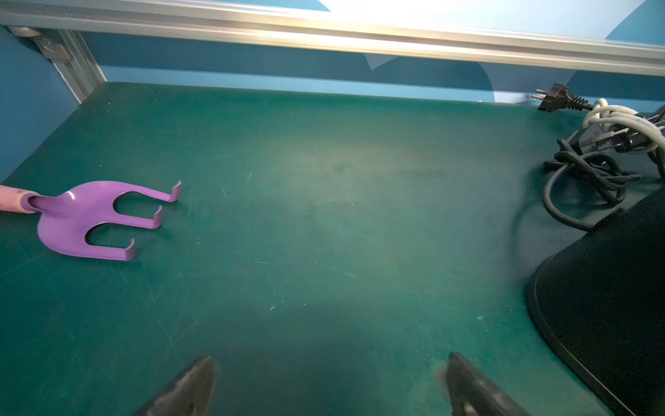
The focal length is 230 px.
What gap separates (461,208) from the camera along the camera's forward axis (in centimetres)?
22.9

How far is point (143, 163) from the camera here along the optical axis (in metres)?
0.229

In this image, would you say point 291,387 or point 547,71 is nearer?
point 291,387

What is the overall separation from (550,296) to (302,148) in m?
0.245

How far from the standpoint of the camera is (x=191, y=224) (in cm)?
19.1

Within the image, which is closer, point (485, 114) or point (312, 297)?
point (312, 297)

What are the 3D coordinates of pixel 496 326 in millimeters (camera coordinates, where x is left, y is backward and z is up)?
(-118, -163, -75)

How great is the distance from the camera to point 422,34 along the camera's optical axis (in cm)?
31.6

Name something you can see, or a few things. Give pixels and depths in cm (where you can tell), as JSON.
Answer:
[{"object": "purple plastic fork", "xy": [89, 215], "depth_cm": 18.3}, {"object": "black machine", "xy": [611, 306]}, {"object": "green mat", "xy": [324, 215], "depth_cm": 20.9}]

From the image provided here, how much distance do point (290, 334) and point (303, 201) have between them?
0.106 metres

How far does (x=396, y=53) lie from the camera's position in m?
0.326

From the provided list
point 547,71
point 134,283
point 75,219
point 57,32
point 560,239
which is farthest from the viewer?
point 547,71

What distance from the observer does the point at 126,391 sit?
12.5 cm

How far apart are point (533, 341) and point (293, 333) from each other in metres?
0.165

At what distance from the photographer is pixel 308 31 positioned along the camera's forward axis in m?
0.305

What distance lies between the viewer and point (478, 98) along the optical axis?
15.69 inches

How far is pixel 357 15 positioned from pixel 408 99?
12.5 centimetres

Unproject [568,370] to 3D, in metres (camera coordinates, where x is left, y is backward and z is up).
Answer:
(-0.156, -0.150, -0.095)
